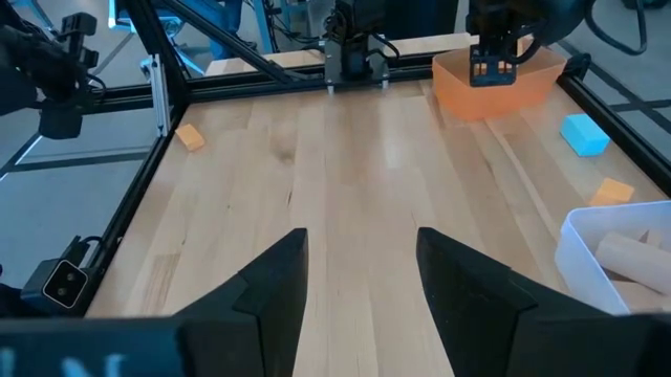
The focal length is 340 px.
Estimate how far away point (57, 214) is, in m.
1.595
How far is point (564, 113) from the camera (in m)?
0.554
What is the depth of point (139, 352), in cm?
3.5
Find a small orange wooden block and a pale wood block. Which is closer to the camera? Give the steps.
Small orange wooden block: pixel (192, 139), depth: about 59.1 cm
Pale wood block: pixel (632, 258), depth: about 33.6 cm
Comparison: 33.6 < 59.1
Closer: pale wood block
